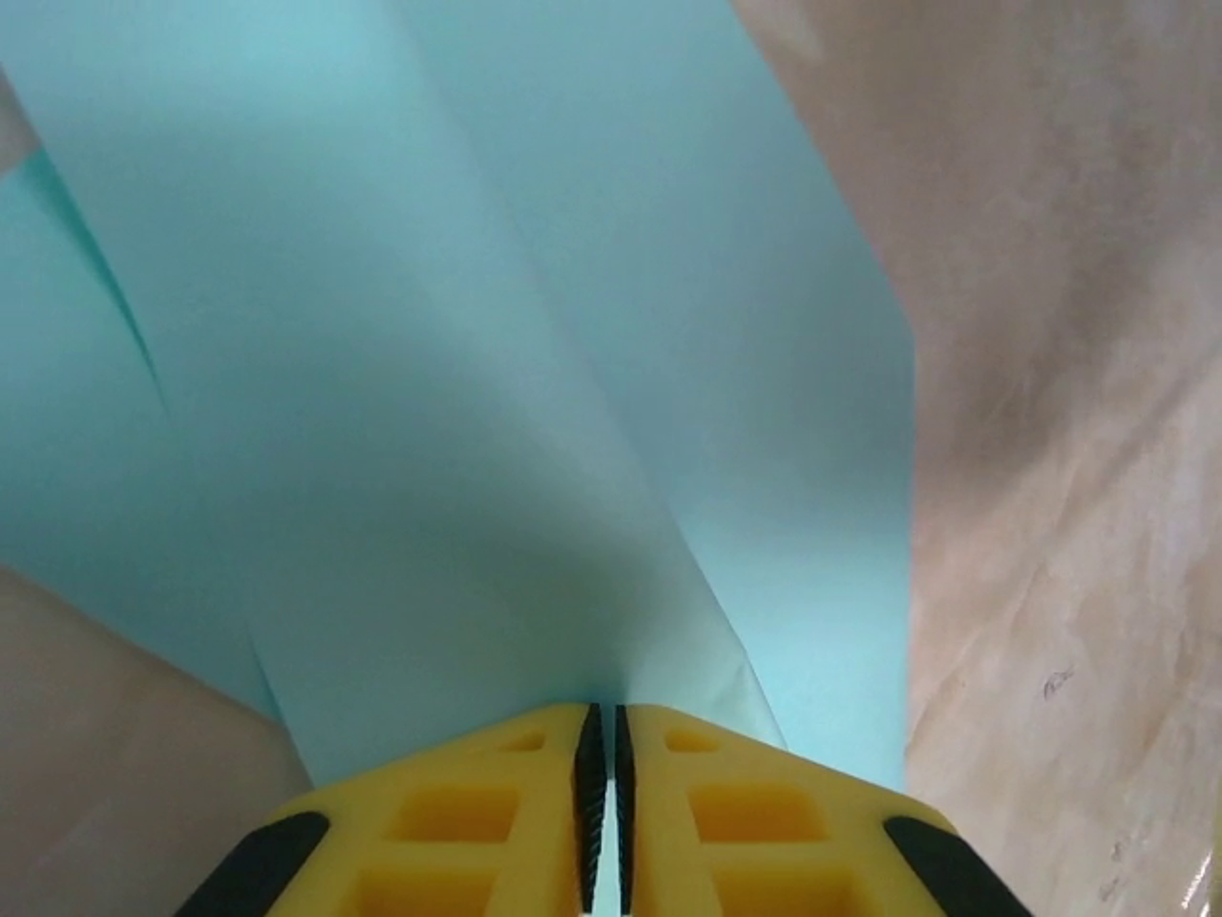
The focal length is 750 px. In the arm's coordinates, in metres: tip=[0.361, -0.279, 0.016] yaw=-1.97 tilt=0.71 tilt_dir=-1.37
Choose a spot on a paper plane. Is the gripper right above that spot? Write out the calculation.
Paper plane: at (478, 383)
Going straight down, the gripper lands at: (604, 739)
Offset right in the picture: about -0.016 m
Offset up in the picture: about 0.043 m
Picture right, in the arm's axes = (cos(yaw), sin(yaw)) = (cos(-1.97), sin(-1.97)) = (-0.389, -0.921)
Picture up, in the arm's axes = (-sin(yaw), cos(yaw)) = (0.921, -0.389)
Move = offset right * picture right + offset up * picture up = -0.016 * (-0.389, -0.921) + 0.043 * (0.921, -0.389) = (0.046, -0.002) m
Goal = tip + move = (0.361, -0.279) + (0.046, -0.002) = (0.407, -0.281) m
Distance to move = sqrt(0.046^2 + (-0.002)^2) = 0.046 m
Lined up (within 0.02 m)? 0.046 >= 0.02, so no
